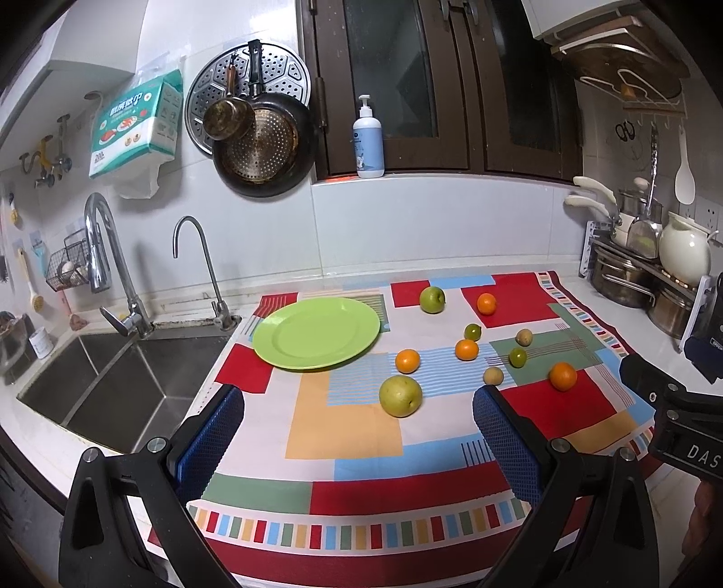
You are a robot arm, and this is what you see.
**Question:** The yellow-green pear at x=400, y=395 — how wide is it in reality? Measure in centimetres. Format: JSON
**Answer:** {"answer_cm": 5.1}

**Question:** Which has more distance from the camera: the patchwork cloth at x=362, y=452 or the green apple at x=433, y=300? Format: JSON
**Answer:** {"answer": "green apple"}

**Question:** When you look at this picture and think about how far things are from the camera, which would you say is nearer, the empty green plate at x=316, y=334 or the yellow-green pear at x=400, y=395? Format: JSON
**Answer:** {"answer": "yellow-green pear"}

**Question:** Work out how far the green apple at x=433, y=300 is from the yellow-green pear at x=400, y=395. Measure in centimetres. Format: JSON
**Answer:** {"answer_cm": 24.8}

